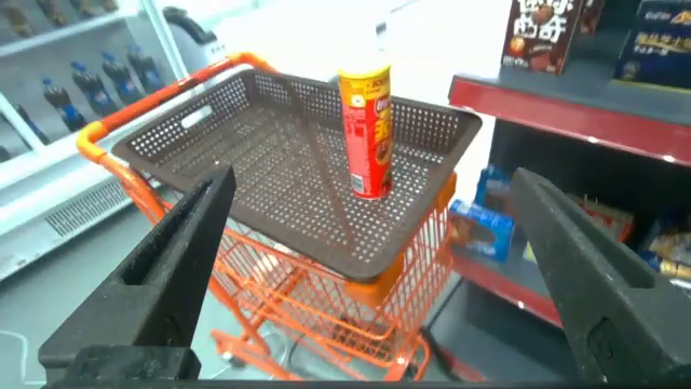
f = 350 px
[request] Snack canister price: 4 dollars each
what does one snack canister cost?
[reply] One snack canister costs 4 dollars.
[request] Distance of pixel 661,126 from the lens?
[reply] about 40.2 cm
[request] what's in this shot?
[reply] A wrist-camera view between two dark gripper fingers shows an orange shopping cart with a brown perforated tray on top holding a red and yellow canister, with store shelves on the right and dark bottles in a cooler on the left.
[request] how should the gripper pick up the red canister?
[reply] Close the fingers gently around the sides of its body and lift straight up so it doesn't get crushed or tip.
